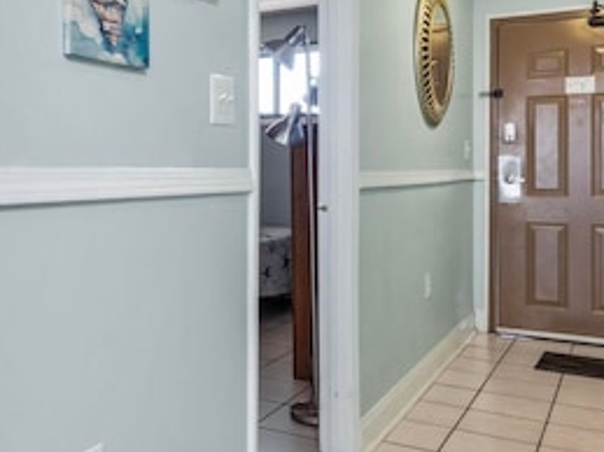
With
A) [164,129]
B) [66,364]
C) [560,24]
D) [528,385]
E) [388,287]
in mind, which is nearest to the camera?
[66,364]

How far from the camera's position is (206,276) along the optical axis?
5.75 ft

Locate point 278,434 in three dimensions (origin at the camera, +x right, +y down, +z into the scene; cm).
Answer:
(-11, 83, 304)

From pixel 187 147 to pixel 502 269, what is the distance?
12.3ft

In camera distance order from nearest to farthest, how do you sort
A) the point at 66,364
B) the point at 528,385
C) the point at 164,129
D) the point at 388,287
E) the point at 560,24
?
the point at 66,364, the point at 164,129, the point at 388,287, the point at 528,385, the point at 560,24

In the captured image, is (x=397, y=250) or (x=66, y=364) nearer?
(x=66, y=364)

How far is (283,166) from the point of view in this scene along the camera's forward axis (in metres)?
6.49

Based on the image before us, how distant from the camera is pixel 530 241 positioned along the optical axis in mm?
5004

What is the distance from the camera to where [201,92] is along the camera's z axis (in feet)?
5.58

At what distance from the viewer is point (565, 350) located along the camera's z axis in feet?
15.7

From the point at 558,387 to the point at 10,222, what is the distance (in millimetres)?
3359

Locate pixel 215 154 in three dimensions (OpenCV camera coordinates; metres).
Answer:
(-0.22, -0.17, 1.78)

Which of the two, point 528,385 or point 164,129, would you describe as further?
point 528,385

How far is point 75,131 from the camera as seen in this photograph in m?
1.28

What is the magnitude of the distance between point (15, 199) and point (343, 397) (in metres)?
1.88

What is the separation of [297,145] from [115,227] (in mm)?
2101

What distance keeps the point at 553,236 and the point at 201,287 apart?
12.0ft

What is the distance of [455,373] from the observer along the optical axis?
13.4 ft

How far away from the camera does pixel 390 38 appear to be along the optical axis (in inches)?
127

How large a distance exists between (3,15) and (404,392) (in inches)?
107

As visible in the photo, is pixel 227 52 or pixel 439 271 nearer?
pixel 227 52

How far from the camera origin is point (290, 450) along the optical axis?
287 centimetres

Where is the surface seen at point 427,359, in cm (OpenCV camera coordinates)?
(58, 65, 389)
